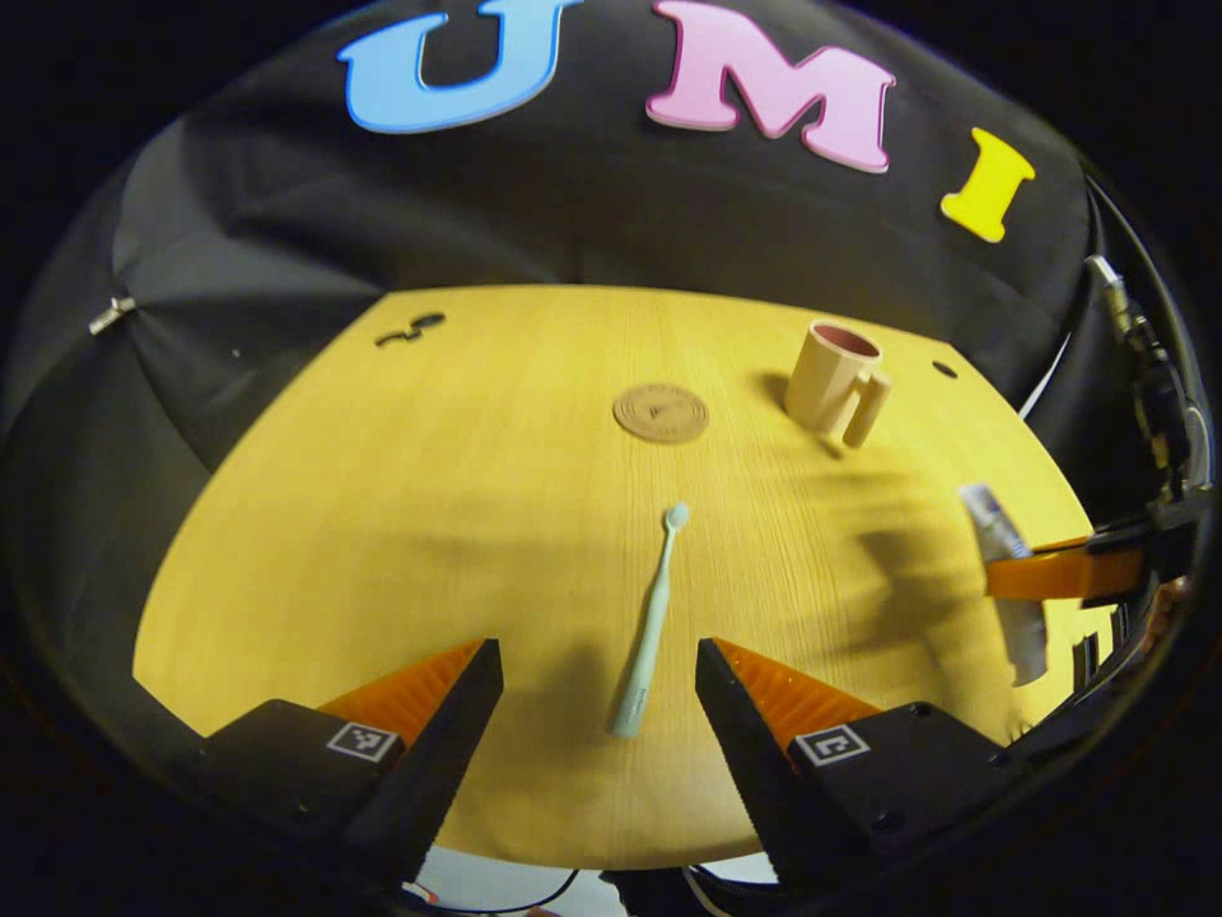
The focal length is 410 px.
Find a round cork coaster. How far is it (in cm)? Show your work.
Location: (658, 412)
Edge pixels: (614, 413), (707, 413)
Size in the image = 707 - 614 = 93 px
Physical size ≈ 8.9 cm
Distance from the camera = focal length · physical size / size in the image = 410 · 8.9 / 93 = 39.2 cm
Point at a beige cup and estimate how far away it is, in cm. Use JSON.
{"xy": [834, 377], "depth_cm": 31.6}
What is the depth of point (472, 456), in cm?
32.5
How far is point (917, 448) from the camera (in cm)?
36.8
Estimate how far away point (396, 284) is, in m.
0.537
